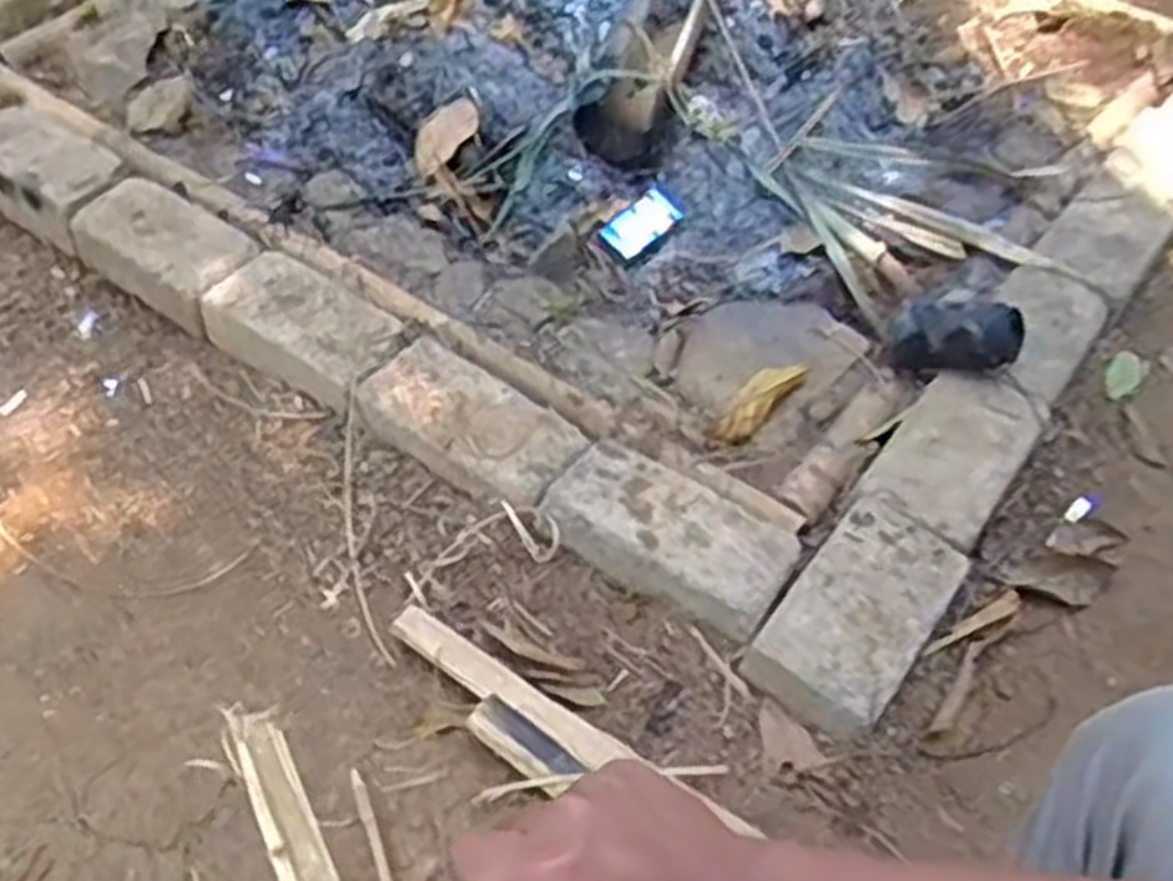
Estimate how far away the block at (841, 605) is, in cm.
94.8
